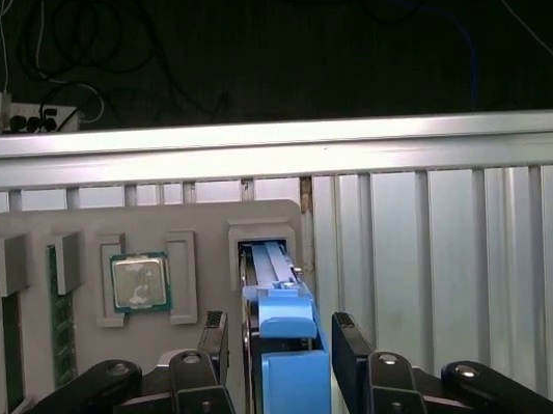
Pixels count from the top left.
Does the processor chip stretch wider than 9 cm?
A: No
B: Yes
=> A
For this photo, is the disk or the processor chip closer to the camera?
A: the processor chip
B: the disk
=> B
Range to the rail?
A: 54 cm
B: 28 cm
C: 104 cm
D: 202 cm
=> B
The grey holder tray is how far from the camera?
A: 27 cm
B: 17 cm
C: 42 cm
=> A
